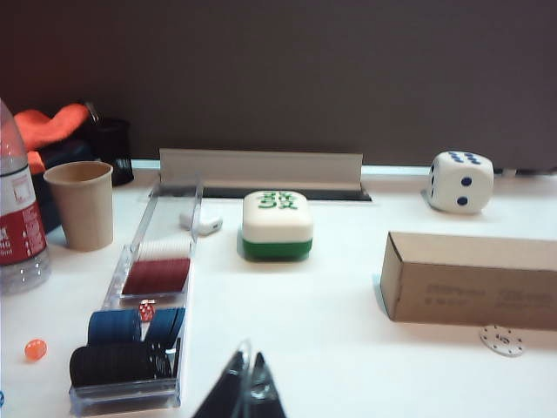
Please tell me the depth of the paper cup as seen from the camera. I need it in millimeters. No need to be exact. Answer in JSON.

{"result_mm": 455}

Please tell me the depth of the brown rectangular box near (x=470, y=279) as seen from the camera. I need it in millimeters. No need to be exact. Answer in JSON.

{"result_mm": 371}

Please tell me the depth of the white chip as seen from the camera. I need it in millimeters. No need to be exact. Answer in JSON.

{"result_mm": 370}

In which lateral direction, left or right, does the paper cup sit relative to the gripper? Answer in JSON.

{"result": "left"}

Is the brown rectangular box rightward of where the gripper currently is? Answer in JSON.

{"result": true}

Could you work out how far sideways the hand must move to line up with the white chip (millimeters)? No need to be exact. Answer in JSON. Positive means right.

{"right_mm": 209}

